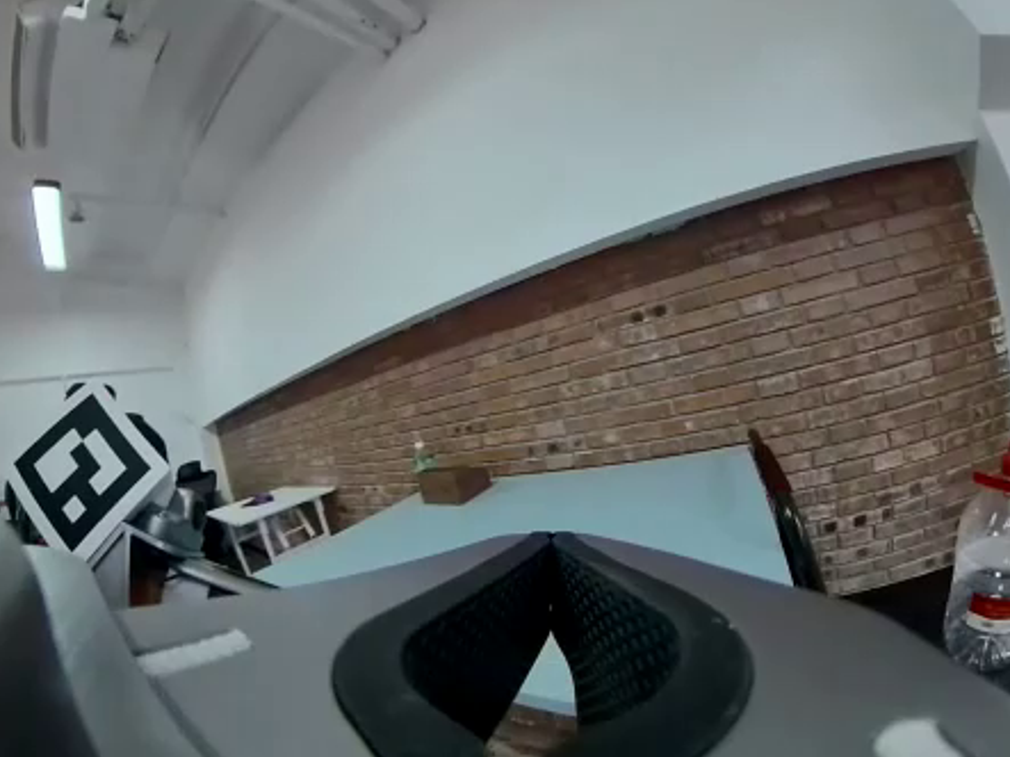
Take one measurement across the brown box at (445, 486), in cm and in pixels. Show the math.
Physical size ~ 22.7 cm
Edge pixels: (420, 486), (489, 486)
Size in the image = 489 - 420 = 69 px
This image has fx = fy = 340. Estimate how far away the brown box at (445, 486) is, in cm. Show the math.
Depth = focal length * physical size / size in the image = 340 * 22.7 / 69 = 111.9 cm
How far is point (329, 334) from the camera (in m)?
1.439
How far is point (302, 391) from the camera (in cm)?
182.1
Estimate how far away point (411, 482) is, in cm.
144.6
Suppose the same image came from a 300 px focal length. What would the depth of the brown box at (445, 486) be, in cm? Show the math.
Depth = focal length * physical size / size in the image = 300 * 22.7 / 69 = 98.7 cm
